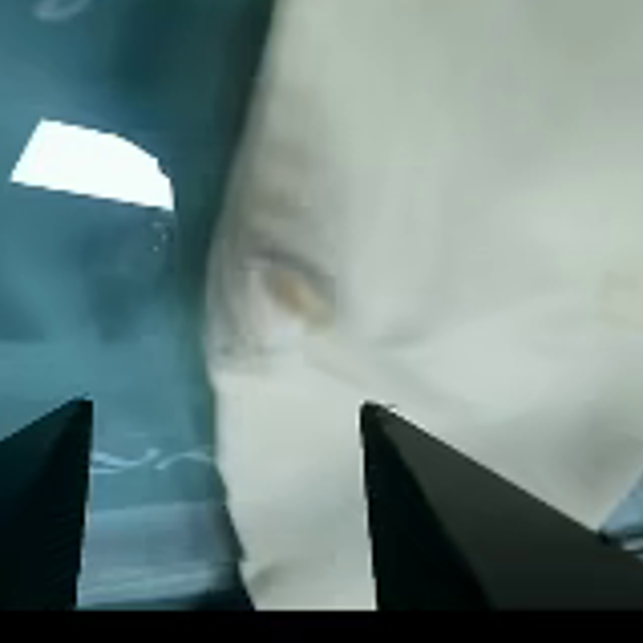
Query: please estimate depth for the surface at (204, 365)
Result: Depth: 20.6 cm.
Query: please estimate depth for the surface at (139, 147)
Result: Depth: 15.3 cm.
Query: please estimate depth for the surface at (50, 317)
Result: Depth: 17.2 cm.
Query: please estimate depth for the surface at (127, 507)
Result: Depth: 23.5 cm.
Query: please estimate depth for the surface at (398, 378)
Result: Depth: 25.2 cm.
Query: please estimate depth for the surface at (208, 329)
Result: Depth: 19.7 cm.
